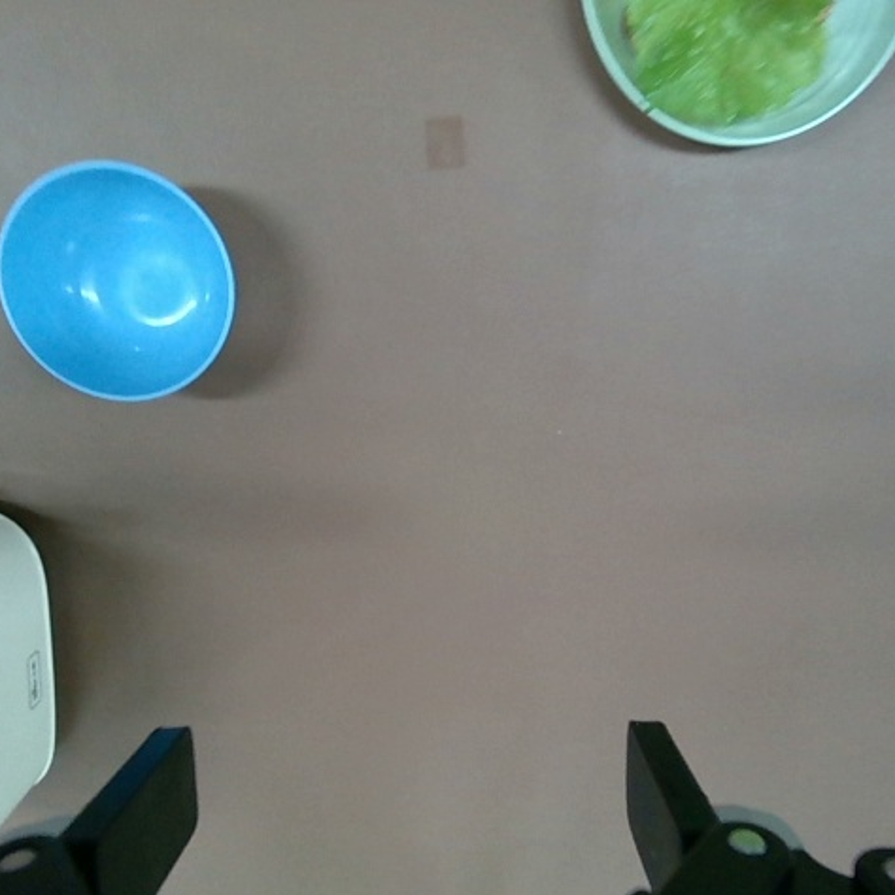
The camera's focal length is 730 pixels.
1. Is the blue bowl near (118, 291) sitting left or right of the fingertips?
Left.
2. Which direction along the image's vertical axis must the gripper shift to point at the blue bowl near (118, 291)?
Up.
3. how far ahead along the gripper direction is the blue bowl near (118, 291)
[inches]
12.2 in.
